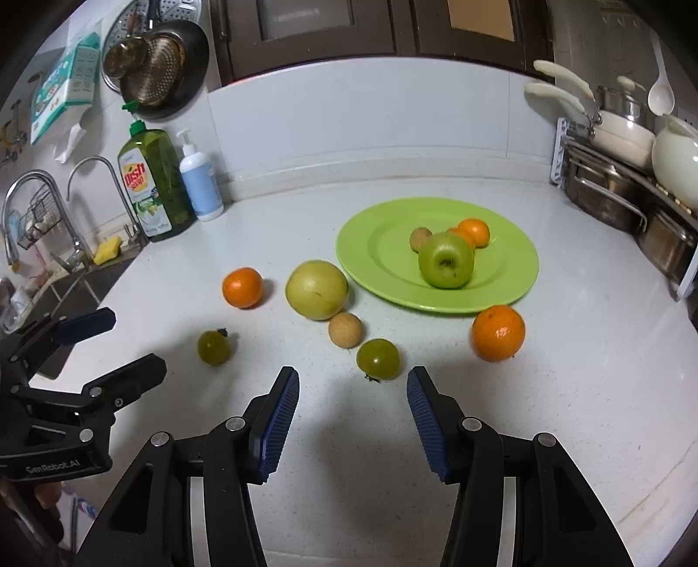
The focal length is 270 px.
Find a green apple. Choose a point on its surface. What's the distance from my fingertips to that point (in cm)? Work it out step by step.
Where the fingertips would meet: pixel (355, 373), depth ≈ 12.9 cm
Green apple: pixel (446, 261), depth ≈ 20.9 cm
Ahead = object depth − fingertip depth = 20.9 − 12.9 = 8.0 cm
Right of the fingertips ≈ 7.5 cm
Down from the fingertips ≈ -6.8 cm
Distance = √(ahead² + right² + down²) = √(8.0² + 7.5² + (-6.8)²) = 12.9 cm
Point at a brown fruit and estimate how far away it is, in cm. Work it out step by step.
Position in the image: (345, 330)
Edges: (333, 343), (359, 318)
Size in pixels = √((359 − 333)² + (343 − 318)²) = 36 px
Physical size ≈ 2.6 cm
Distance from the camera = focal length × physical size ÷ size in pixels = 270 × 2.6 ÷ 36 = 19.5 cm
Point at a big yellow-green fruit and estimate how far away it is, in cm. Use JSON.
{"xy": [317, 295], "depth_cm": 20.1}
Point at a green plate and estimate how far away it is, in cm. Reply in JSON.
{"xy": [384, 249], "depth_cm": 28.9}
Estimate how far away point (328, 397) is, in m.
0.175
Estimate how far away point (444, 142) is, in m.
0.438
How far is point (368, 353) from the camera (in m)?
0.170
